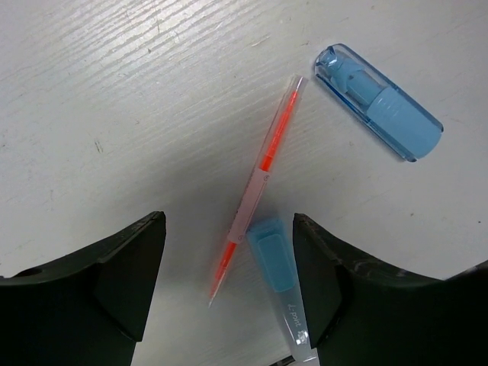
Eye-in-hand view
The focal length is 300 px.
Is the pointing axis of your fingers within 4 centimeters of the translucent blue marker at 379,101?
No
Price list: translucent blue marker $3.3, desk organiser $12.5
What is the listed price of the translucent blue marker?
$3.3
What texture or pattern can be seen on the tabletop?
The tabletop has fine streaks that look like wood grain.
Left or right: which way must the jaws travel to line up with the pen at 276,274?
Right
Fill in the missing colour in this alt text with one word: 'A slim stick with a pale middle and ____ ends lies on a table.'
Red
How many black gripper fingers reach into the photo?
Two gripper fingers
